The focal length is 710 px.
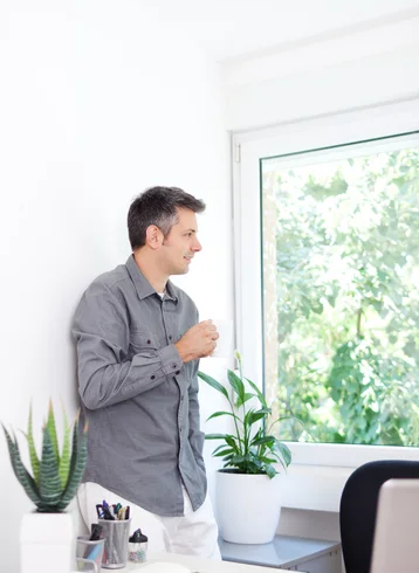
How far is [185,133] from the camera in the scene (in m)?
3.05

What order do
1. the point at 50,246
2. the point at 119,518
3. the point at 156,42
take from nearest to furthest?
the point at 119,518 → the point at 50,246 → the point at 156,42

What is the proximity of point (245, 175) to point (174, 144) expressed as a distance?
54 cm

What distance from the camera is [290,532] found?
304 centimetres

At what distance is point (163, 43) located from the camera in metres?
2.95

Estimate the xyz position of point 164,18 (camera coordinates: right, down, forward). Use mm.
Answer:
(-185, -1101, 2944)

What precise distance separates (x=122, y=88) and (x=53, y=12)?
406 millimetres

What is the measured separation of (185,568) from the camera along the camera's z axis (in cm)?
160

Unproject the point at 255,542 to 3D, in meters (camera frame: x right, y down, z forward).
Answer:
(0.18, 0.98, 2.70)

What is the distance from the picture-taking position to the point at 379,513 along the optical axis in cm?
108

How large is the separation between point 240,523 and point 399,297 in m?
1.16

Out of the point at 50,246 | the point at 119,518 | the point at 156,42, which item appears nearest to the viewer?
the point at 119,518

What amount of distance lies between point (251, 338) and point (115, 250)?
100 cm

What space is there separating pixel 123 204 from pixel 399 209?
1.24 meters

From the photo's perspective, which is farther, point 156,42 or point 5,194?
point 156,42

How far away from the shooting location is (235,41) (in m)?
3.16

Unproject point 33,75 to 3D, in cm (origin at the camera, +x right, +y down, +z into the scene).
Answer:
(-55, -65, 221)

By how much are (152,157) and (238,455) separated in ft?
4.00

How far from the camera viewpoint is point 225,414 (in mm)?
2905

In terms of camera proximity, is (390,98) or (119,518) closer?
(119,518)

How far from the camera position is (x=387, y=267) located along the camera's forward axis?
310 centimetres

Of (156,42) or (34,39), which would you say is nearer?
(34,39)

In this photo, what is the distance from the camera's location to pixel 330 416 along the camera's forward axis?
313 centimetres
